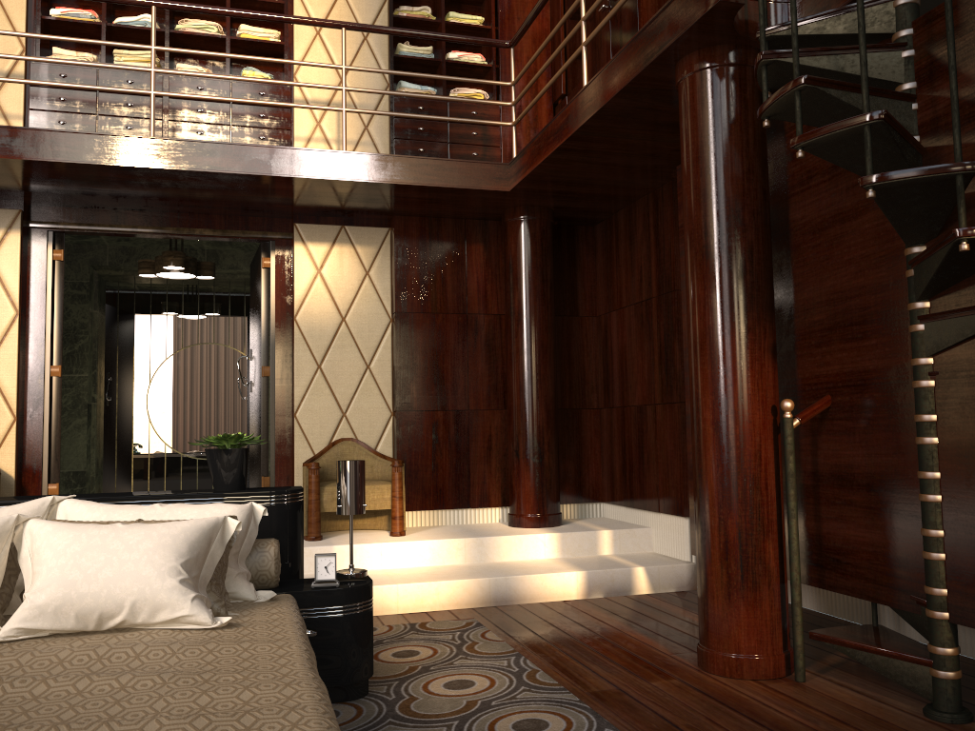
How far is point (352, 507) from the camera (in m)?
2.80
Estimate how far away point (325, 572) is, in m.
2.67
